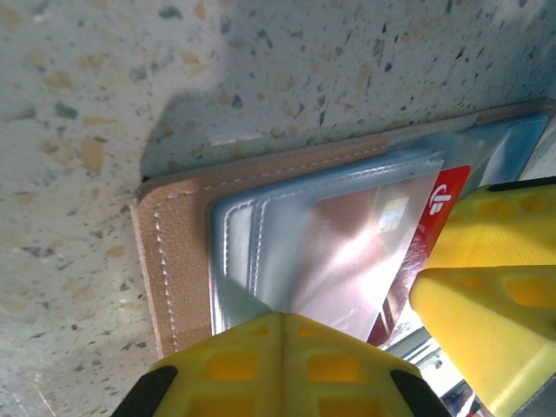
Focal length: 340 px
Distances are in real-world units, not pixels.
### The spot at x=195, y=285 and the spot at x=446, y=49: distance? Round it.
Around 8 cm

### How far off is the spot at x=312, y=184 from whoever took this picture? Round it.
Around 7 cm

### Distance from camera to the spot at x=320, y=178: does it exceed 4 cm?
Yes

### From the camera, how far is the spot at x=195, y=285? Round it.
Around 7 cm

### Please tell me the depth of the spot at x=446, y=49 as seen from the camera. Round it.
Around 8 cm

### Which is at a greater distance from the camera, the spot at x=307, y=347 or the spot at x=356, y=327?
The spot at x=356, y=327

